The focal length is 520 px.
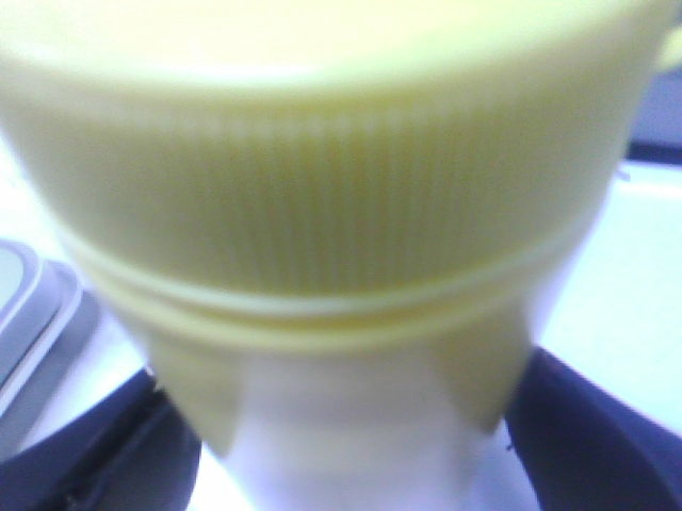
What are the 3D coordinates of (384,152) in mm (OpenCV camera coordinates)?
(10, -20, 118)

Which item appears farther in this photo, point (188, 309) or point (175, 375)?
point (188, 309)

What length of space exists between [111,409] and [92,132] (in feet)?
0.258

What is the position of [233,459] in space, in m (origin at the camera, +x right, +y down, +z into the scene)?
(-0.025, 0.051, 0.125)

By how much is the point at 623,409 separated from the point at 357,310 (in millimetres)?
55

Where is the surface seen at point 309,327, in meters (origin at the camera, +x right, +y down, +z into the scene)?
(-0.006, 0.019, 0.116)

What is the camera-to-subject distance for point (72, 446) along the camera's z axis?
7.7 centimetres

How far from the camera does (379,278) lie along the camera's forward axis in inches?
4.80

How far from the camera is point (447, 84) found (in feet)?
0.485

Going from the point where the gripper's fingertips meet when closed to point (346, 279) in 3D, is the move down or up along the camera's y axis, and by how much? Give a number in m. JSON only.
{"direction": "up", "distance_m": 0.024}

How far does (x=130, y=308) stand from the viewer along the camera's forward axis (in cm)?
14.4

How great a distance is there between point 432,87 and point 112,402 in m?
0.108

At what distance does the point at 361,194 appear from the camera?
0.372 feet

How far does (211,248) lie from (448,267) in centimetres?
6.3

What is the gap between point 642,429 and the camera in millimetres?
78

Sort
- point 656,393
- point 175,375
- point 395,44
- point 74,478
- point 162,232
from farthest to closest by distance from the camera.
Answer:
point 656,393 > point 395,44 > point 162,232 > point 175,375 > point 74,478

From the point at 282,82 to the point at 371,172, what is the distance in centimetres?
3.1

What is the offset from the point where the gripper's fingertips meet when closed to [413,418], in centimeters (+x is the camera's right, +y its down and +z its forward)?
(1.4, 0.8, 0.4)

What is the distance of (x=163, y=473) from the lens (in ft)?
0.319

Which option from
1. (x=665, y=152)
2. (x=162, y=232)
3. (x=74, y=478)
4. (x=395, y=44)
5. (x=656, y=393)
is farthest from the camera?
(x=665, y=152)

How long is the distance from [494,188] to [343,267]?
81mm

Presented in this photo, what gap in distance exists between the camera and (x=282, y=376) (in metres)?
0.115

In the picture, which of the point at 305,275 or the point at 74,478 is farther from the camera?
the point at 305,275

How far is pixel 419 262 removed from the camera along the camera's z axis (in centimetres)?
12.9

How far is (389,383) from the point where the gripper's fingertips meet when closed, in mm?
9

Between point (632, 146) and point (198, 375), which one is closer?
point (198, 375)

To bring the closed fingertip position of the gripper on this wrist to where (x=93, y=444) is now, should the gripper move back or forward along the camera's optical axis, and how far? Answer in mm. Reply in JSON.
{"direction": "back", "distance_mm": 39}
